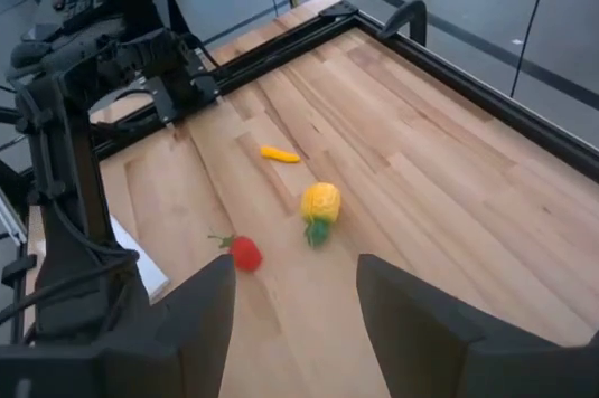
- In the left-right direction, how far is the red strawberry from the fingers in cm? Answer in a sentence.
- I need to move sideways to line up with the red strawberry, and the move is 4 centimeters left.
- What is the forward (approach-axis) distance from the jaw tips to the red strawberry in cm? Answer in a sentence.
- In the pointing direction, the distance still to close between the jaws and the red strawberry is 31 centimeters.
